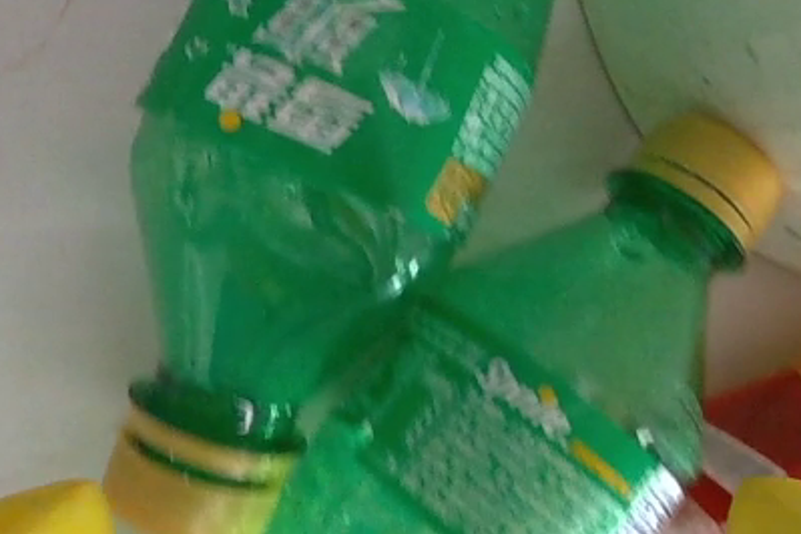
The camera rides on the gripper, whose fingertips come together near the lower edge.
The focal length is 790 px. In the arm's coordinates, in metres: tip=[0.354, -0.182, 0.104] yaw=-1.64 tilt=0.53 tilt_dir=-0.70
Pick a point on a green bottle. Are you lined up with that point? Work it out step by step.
Green bottle: at (466, 518)
Going straight down, the gripper lands at: (336, 428)
Gap right in the picture ≈ 0.017 m
Gap up in the picture ≈ -0.011 m
Picture right, in the arm's axes = (cos(yaw), sin(yaw)) = (cos(-1.64), sin(-1.64)) = (-0.069, -0.998)
Picture up, in the arm's axes = (-sin(yaw), cos(yaw)) = (0.998, -0.069)
Move = gap right × picture right + gap up × picture up = 0.017 × (-0.069, -0.998) + (-0.011) × (0.998, -0.069) = (-0.012, -0.016) m
Target = tip + move = (0.354, -0.182) + (-0.012, -0.016) = (0.342, -0.198) m
Distance to move = √((-0.012)² + (-0.016)²) = 0.02000 m
Lined up (within 0.02 m)? 0.02000 ≥ 0.02, so no
